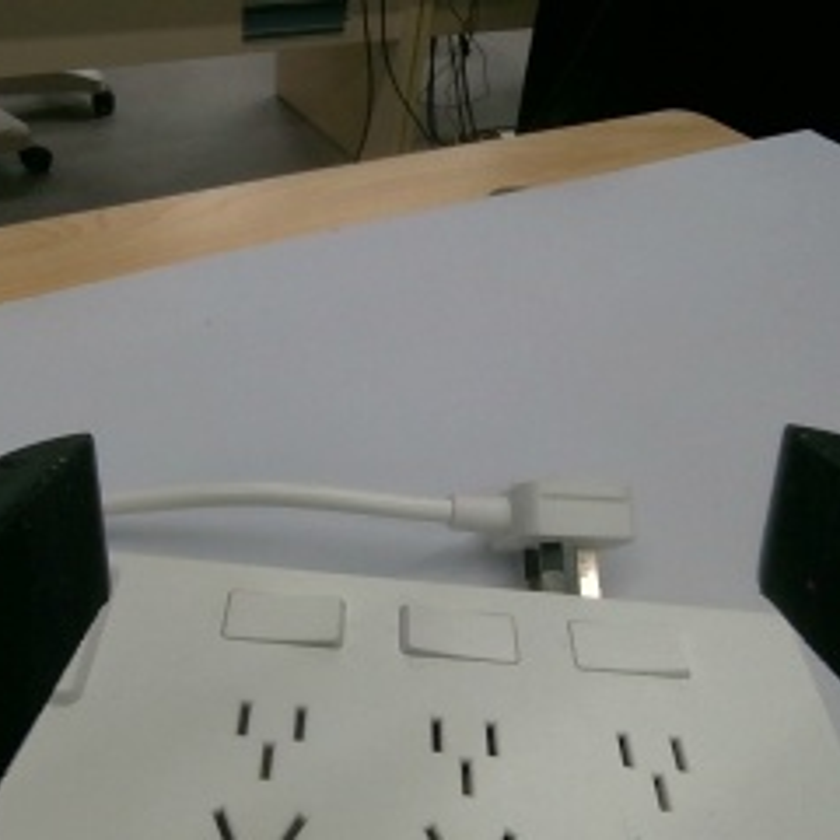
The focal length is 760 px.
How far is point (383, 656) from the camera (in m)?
0.185
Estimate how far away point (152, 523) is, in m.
0.240
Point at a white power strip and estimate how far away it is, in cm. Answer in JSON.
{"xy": [309, 708], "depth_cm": 17.4}
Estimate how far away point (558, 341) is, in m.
0.328
